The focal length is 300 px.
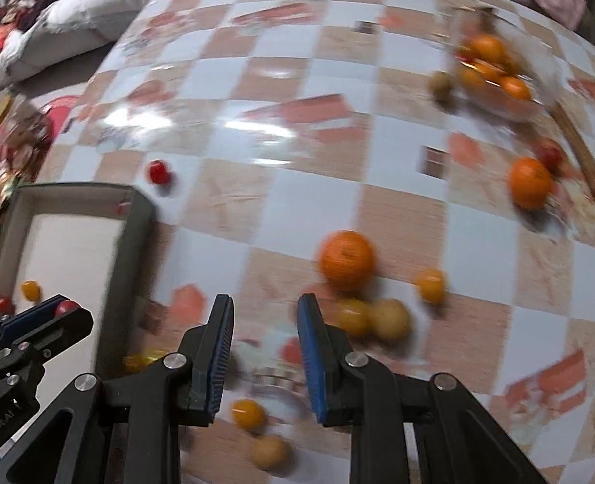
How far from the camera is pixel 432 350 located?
6.86 inches

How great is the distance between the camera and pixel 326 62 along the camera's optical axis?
247 millimetres

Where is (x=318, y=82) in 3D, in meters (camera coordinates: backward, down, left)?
(-0.241, -0.142, -0.022)

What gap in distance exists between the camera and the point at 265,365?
0.19m

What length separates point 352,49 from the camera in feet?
0.81

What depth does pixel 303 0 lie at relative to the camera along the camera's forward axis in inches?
11.16

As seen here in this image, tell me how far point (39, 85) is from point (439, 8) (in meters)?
2.33

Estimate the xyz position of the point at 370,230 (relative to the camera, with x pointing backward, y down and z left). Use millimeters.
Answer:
(-201, -8, -50)

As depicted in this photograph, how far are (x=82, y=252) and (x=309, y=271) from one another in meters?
0.21

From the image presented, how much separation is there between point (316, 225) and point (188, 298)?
10.7 centimetres

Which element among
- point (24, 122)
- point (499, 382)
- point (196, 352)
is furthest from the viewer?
point (24, 122)

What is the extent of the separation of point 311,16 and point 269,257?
0.906 feet

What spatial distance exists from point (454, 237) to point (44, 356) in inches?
10.30

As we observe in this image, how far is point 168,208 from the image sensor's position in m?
0.23

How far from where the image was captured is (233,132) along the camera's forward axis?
239 mm

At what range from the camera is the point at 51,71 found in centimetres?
127.9

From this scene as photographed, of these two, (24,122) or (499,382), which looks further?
(24,122)

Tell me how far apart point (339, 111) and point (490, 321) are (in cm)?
19.8

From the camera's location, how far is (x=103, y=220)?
0.23 meters

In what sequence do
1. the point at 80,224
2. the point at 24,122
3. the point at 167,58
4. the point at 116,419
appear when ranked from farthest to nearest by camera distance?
the point at 24,122
the point at 167,58
the point at 80,224
the point at 116,419

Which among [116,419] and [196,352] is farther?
[196,352]

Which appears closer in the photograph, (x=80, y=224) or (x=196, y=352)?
(x=196, y=352)

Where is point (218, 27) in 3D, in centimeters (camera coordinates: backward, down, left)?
(-29.1, -26.5, 9.1)
